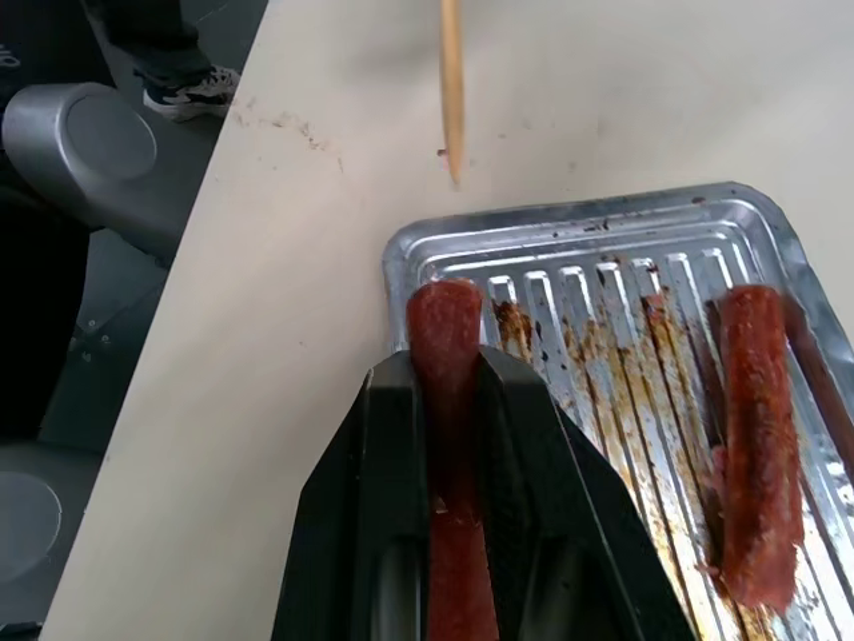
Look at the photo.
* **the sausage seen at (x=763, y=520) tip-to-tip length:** 0.09 meters
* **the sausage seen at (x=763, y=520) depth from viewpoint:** 0.15 meters
